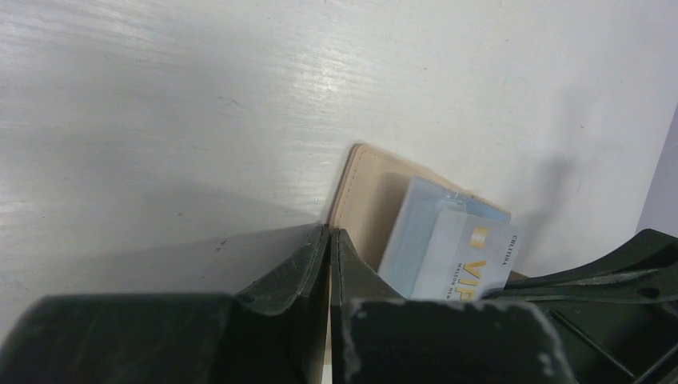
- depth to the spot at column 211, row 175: 11.7 cm
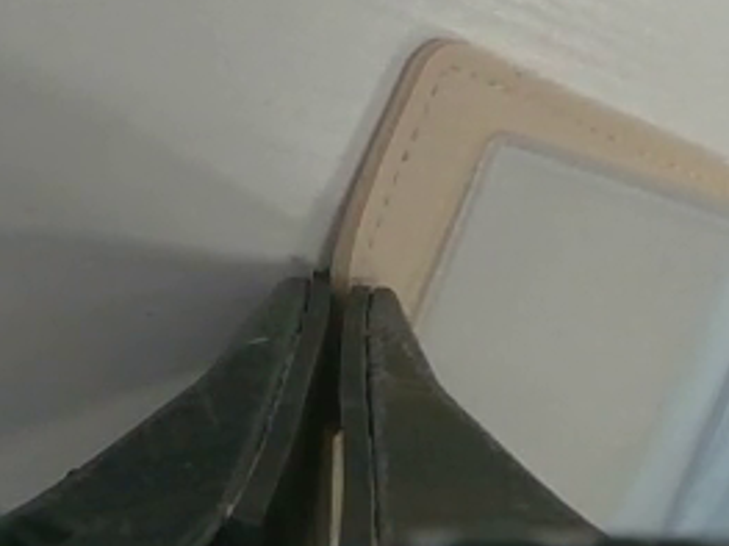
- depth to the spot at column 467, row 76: 15.0 cm
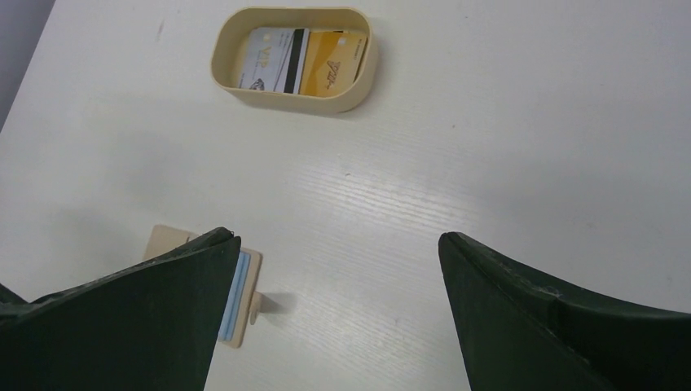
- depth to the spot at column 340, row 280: 35.5 cm
